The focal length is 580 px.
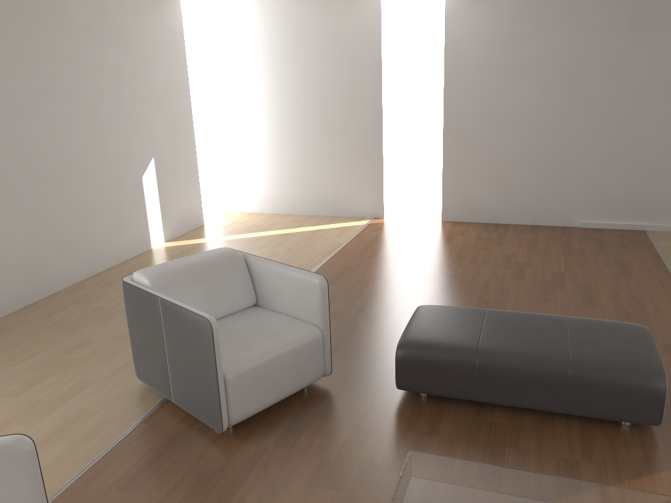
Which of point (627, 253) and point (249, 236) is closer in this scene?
point (627, 253)

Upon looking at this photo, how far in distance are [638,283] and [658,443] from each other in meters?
2.27

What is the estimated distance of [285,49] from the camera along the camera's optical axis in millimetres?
6910

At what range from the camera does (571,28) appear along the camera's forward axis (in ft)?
19.3

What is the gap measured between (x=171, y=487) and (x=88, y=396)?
3.46 feet

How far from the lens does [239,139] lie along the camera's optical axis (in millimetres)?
7448

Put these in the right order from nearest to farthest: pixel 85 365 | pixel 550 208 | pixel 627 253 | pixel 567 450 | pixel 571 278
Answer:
1. pixel 567 450
2. pixel 85 365
3. pixel 571 278
4. pixel 627 253
5. pixel 550 208

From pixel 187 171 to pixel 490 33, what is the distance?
3676mm

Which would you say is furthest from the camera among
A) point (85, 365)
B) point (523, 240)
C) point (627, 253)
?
point (523, 240)

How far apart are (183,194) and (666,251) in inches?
199

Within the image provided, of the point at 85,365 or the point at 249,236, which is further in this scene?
the point at 249,236

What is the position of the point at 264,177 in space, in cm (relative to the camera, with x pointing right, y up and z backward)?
(-92, 96, -749)

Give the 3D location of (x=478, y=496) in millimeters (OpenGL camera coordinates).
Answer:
(487, -836, -1986)

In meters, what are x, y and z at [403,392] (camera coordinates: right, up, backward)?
(0.38, -0.78, -3.22)

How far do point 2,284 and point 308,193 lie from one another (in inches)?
148

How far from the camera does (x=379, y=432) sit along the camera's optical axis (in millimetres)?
2866

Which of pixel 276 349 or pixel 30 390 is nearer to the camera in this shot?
pixel 276 349

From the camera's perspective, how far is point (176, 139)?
6511 millimetres

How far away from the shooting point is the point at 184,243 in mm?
6358

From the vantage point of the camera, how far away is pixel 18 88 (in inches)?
178

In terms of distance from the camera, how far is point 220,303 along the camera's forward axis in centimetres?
335

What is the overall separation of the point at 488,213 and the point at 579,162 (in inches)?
43.4

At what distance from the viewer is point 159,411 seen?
10.2 feet
